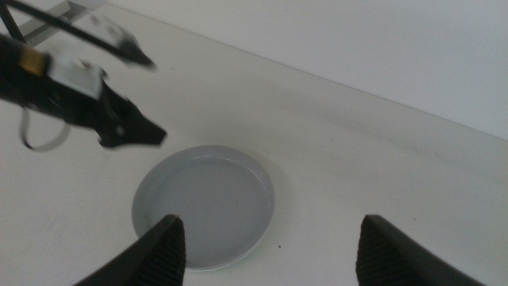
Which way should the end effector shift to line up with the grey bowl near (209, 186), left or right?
left
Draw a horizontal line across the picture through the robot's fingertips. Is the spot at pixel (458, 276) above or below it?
below
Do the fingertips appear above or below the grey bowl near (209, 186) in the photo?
below
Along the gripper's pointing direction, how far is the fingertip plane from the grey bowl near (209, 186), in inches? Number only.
14.4
